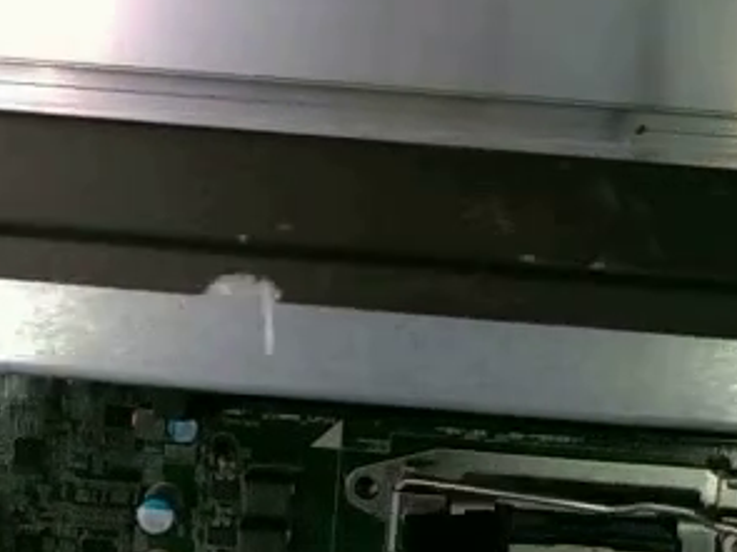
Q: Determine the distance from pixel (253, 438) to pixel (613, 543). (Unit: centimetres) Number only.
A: 8.2
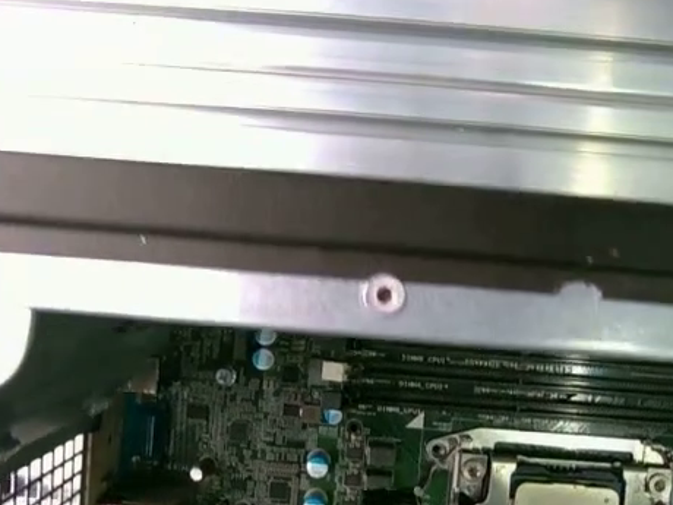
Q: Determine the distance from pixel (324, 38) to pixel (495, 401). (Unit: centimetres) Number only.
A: 15.7
